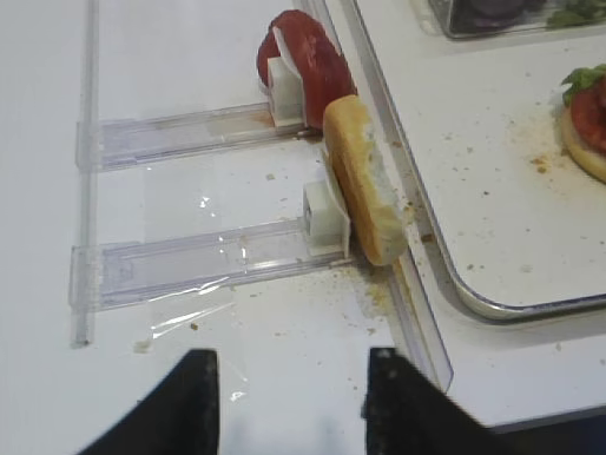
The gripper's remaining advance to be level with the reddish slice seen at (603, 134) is 23 cm.
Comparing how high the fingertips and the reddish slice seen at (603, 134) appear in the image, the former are lower.
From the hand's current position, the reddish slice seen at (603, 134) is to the right.
